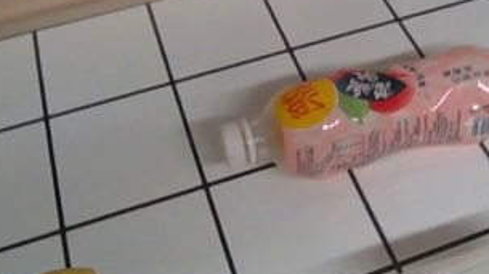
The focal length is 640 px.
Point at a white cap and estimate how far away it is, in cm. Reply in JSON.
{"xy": [238, 135], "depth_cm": 41.2}
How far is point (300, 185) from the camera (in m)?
0.446
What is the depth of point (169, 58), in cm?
52.5
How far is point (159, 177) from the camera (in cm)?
45.1
